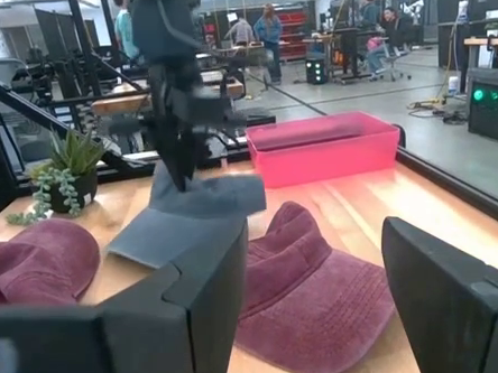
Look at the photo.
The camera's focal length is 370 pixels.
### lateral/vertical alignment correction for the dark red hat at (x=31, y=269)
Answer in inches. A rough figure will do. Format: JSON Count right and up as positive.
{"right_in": -10, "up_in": -6}

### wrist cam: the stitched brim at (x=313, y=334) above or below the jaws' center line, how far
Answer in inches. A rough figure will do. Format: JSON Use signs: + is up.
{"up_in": -6}

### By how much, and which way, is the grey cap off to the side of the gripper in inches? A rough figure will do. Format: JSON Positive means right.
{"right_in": -5}

